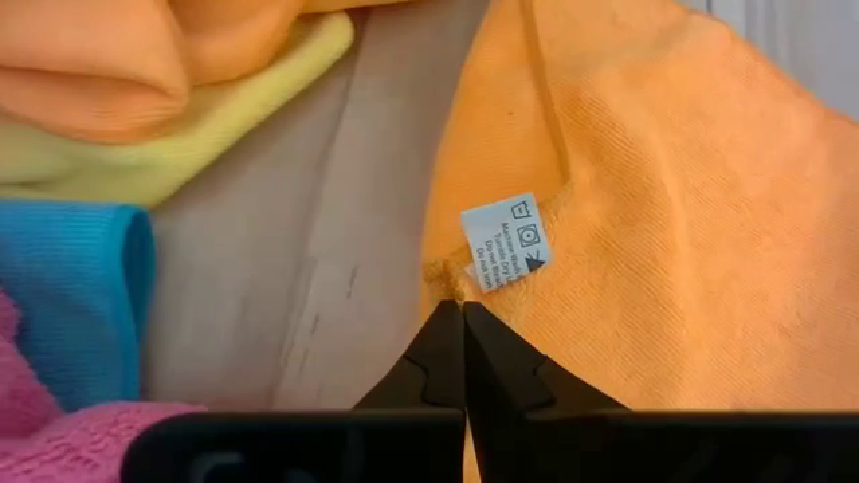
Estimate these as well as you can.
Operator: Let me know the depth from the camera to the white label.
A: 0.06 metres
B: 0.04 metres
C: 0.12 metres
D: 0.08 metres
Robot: C
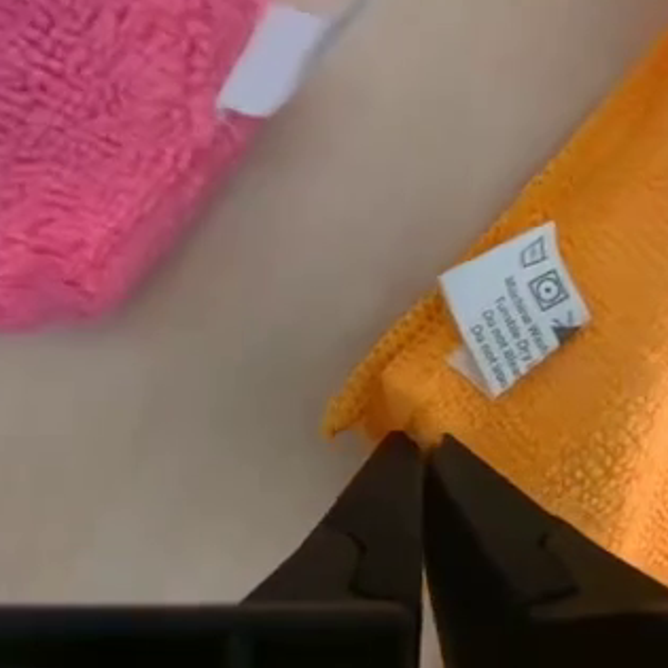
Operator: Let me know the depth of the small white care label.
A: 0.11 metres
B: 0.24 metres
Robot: A
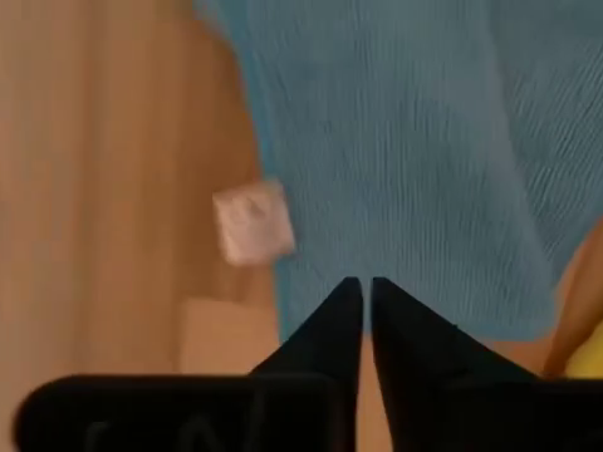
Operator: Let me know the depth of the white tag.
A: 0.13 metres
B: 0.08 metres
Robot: A
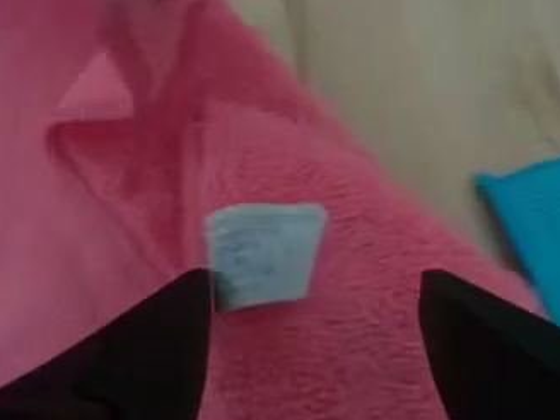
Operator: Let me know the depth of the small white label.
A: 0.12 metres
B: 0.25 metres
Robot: A
